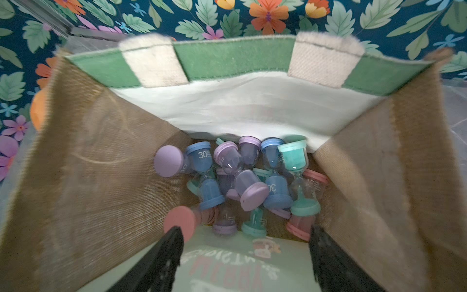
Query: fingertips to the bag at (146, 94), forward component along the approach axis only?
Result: 79 mm
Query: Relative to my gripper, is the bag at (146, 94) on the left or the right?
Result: left
